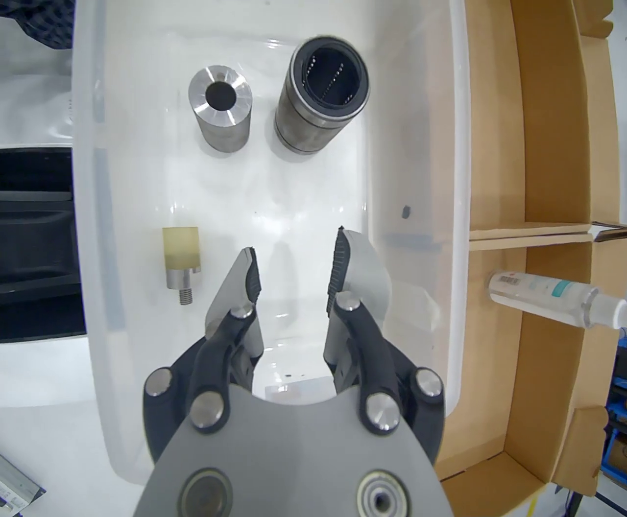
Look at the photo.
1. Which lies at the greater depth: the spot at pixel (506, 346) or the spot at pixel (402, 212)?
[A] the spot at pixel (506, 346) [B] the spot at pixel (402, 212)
[A]
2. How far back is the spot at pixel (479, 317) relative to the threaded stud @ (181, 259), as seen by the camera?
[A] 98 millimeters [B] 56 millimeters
[A]
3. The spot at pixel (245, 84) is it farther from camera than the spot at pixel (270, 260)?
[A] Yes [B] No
[B]
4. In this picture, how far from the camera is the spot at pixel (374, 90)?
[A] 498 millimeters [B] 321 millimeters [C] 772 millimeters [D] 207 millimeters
[D]
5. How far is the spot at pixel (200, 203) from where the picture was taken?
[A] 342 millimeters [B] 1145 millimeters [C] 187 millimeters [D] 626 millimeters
[C]
